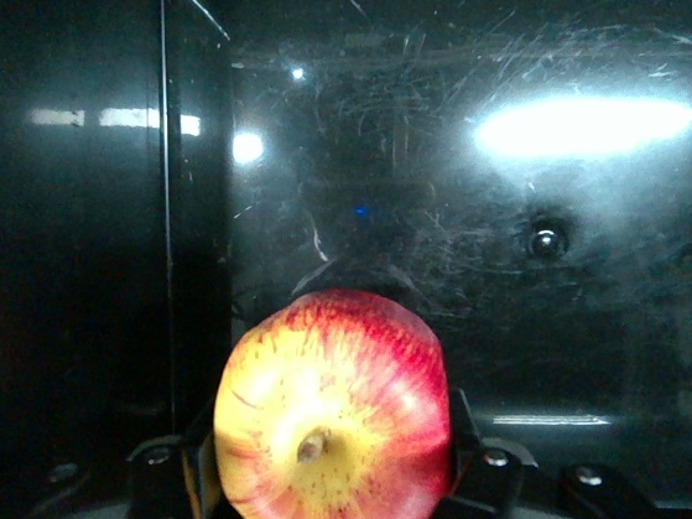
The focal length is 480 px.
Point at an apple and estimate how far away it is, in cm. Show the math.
Pixel: (332, 401)
Edge pixels: (214, 414), (448, 414)
Size in the image = 448 − 214 = 234 px
Real size ≈ 6.0 cm
Depth = focal length × real size / size in the image = 480 × 6.0 / 234 = 12.3 cm
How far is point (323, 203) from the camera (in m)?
0.186
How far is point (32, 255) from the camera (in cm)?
12.1
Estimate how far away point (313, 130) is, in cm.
18.3
